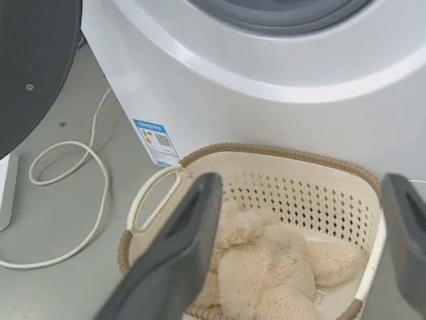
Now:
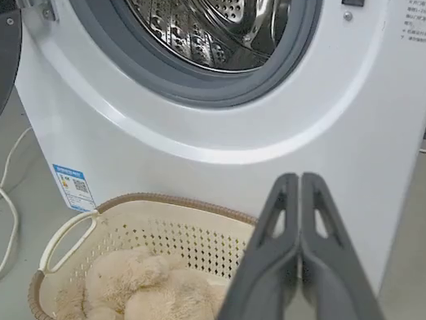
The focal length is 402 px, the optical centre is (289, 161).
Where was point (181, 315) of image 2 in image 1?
[279, 276]
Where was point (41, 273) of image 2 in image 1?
[129, 232]
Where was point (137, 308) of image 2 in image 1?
[230, 267]
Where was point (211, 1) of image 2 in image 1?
out of view
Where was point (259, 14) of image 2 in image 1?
out of view
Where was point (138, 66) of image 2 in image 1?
out of view
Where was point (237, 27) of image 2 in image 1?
out of view
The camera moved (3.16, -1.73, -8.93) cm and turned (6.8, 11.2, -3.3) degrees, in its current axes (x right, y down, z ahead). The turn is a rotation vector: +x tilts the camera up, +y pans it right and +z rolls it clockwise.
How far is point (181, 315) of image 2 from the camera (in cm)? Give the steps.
In image 1: (279, 276)
Lens distortion: small
Without the rotation = (279, 276) rotated by (-6.8, -11.2, 3.3) degrees = (188, 331)
Disparity in y = 331 − 315 = 16 px
Pixels from centre = 331 − 161 = 170 px
Depth = (focal length × move down − pixels from centre × move ahead) ÷ disparity = (402 × (-1.73) − 170 × (-8.93)) ÷ 16 = (-695.46 − (-1518.1)) ÷ 16 = 822.64 ÷ 16 = 51.4 cm
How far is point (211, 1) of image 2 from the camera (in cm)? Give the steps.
In image 1: out of view, so can't triangulate
Estimated depth ≈ 82.8 cm
